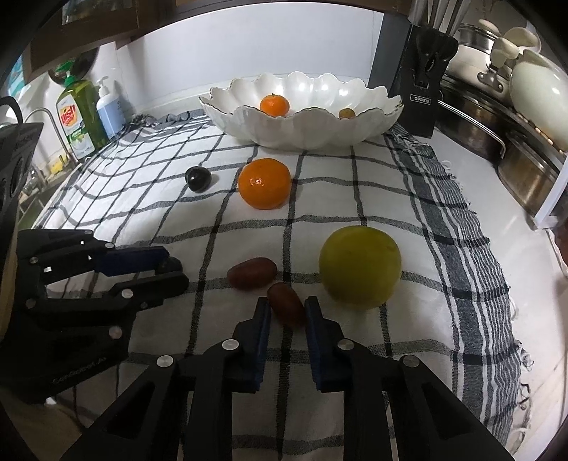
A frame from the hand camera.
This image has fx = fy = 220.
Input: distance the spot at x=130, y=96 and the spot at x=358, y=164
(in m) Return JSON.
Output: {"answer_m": 0.566}
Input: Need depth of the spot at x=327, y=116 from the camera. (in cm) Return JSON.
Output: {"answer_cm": 16.8}
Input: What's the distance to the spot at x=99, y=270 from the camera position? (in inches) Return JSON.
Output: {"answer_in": 4.1}
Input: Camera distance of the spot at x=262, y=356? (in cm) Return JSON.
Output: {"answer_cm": 7.9}
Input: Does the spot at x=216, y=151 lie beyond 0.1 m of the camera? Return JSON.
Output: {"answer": true}
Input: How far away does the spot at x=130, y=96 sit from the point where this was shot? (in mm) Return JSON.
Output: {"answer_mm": 350}
